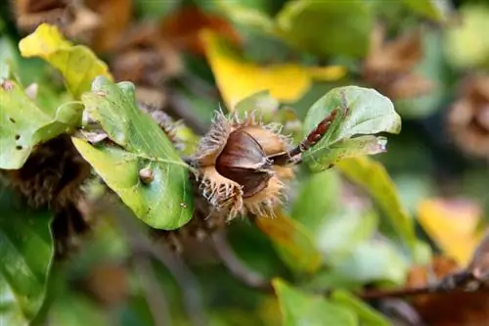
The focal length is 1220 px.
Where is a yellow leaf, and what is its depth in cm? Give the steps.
Location: (259, 76)
Endpoints: (210, 66), (343, 75)
Apparent span = √((343 - 210)² + (75 - 66)²) = 133 px
Actual span ≈ 4.2 cm
Distance = focal length · actual span / apparent span = 1220 · 4.2 / 133 = 38.5 cm
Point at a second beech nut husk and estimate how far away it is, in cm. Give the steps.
Location: (242, 165)
Endpoints: (234, 114), (247, 212)
Apparent span = √((247 - 234)² + (212 - 114)²) = 99 px
Actual span ≈ 2.3 cm
Distance = focal length · actual span / apparent span = 1220 · 2.3 / 99 = 28.3 cm
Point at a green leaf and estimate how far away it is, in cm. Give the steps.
Location: (136, 157)
Endpoints: (93, 82), (177, 227)
Apparent span = √((177 - 93)² + (227 - 82)²) = 168 px
Actual span ≈ 3.8 cm
Distance = focal length · actual span / apparent span = 1220 · 3.8 / 168 = 27.6 cm
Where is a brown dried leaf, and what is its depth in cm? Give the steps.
Location: (193, 26)
Endpoints: (160, 27), (237, 32)
Apparent span = √((237 - 160)² + (32 - 27)²) = 77 px
Actual span ≈ 2.6 cm
Distance = focal length · actual span / apparent span = 1220 · 2.6 / 77 = 41.2 cm
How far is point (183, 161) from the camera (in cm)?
28.8
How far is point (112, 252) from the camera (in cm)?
45.3
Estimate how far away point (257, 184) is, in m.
0.28
